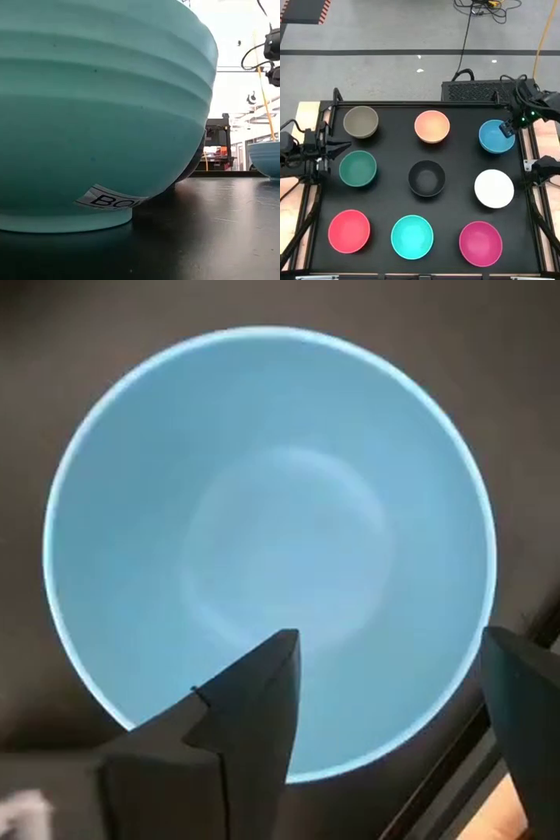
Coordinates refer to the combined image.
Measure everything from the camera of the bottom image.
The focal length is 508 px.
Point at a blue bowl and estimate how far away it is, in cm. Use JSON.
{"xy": [269, 545], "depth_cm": 23.5}
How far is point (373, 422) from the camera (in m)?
0.194
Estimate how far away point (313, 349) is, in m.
0.165
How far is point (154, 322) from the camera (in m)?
0.236
